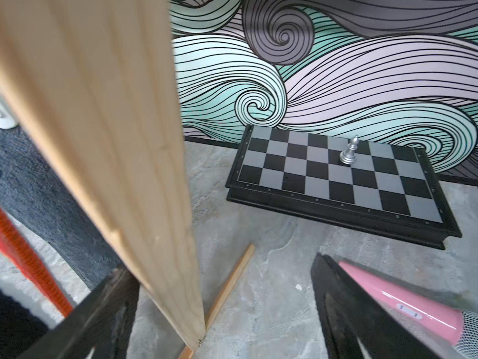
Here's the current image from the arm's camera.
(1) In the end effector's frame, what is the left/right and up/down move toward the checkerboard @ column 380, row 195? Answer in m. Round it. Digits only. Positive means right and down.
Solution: +0.27, +0.13
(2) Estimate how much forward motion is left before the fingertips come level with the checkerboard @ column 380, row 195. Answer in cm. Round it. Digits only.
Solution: 25
